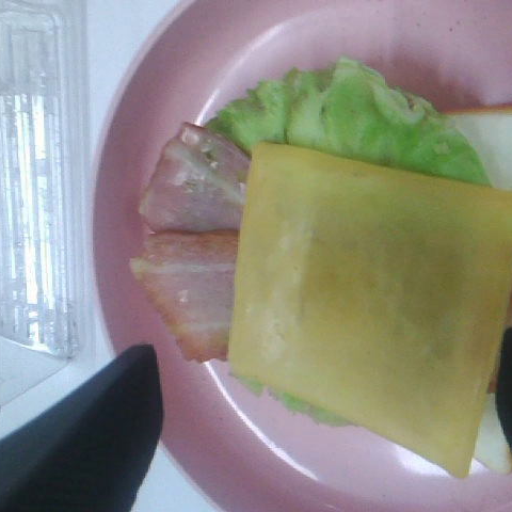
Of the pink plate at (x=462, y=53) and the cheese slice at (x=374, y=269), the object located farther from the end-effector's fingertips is the pink plate.
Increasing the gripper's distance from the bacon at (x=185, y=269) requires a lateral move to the right.
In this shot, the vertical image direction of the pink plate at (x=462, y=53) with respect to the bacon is up.
